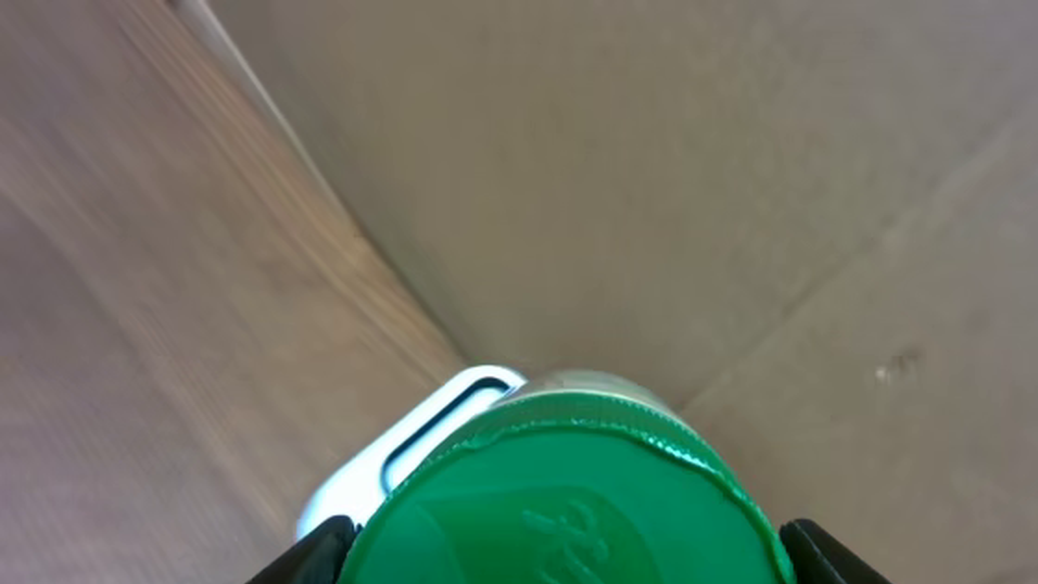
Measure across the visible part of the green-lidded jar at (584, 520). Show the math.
True size: about 5.2 cm
Opposite edges: (371, 520), (766, 520)
Apparent size = 766 - 371 = 395 px
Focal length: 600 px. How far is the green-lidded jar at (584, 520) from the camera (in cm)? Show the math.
Distance = focal length * true size / apparent size = 600 * 5.2 / 395 = 7.9 cm
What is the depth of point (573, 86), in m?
0.31
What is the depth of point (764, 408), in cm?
30.5
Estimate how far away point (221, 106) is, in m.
0.48
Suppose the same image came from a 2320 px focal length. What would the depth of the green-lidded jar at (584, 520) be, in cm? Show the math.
Distance = focal length * true size / apparent size = 2320 * 5.2 / 395 = 30.5 cm
